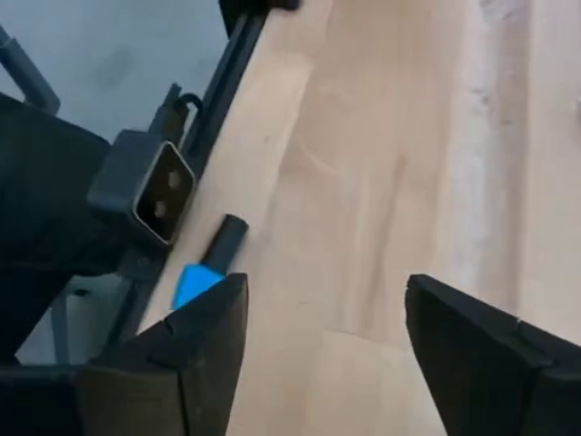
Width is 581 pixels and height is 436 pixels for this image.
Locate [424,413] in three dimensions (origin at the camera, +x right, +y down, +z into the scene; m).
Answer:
(0.058, 0.085, 0.170)

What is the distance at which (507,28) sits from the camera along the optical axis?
10.15 inches

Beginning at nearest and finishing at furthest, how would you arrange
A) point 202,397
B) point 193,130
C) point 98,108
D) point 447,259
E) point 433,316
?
point 202,397, point 433,316, point 447,259, point 193,130, point 98,108

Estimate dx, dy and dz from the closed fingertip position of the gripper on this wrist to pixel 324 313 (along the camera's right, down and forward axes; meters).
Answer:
(0.007, 0.027, 0.079)

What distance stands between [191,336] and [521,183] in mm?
207

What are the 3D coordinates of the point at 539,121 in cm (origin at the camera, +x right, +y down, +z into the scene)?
(14.5, -5.6, 22.9)

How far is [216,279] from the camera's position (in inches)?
7.41

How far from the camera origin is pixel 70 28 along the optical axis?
123.4 centimetres

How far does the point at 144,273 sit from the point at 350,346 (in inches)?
4.19

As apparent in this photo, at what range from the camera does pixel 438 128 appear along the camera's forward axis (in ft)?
0.749

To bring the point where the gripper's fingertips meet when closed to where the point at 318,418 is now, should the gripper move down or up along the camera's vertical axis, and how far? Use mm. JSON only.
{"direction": "down", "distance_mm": 68}

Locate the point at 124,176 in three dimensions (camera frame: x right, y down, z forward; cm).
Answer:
(-6.8, -1.7, 16.0)

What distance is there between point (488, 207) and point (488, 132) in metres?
0.049

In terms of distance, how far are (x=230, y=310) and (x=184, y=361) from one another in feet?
0.076

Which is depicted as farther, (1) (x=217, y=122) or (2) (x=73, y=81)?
(2) (x=73, y=81)

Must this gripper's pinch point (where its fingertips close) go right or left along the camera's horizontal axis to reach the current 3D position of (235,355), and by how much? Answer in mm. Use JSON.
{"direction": "left", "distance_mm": 22}

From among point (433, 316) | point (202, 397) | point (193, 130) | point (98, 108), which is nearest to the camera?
point (202, 397)

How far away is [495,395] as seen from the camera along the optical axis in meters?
0.067

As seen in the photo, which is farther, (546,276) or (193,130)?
(193,130)

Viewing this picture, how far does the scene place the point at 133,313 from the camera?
0.612ft

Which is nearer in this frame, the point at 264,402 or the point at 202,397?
the point at 202,397

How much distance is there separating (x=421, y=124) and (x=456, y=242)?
7.4 cm

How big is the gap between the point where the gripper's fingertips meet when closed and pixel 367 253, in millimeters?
95

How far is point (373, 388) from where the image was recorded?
6.88 inches

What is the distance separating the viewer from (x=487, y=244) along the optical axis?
20.0 cm

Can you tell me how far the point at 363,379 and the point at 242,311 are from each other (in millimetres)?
105

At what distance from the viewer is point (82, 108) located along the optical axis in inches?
42.99
